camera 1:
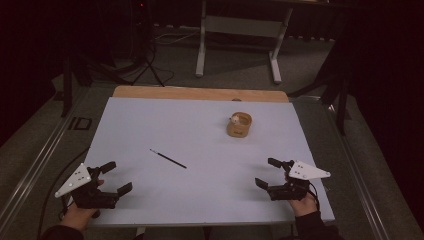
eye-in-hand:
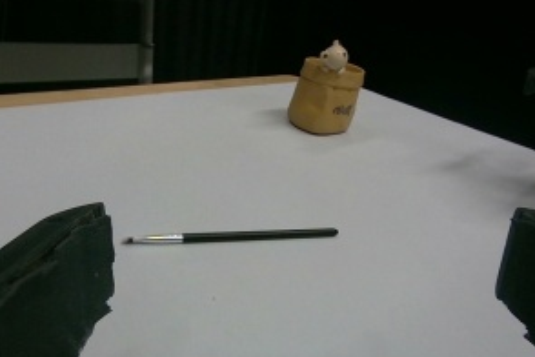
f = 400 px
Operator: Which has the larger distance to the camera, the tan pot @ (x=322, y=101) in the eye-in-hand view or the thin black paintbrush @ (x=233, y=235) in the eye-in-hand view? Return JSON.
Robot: {"estimate": "tan pot"}
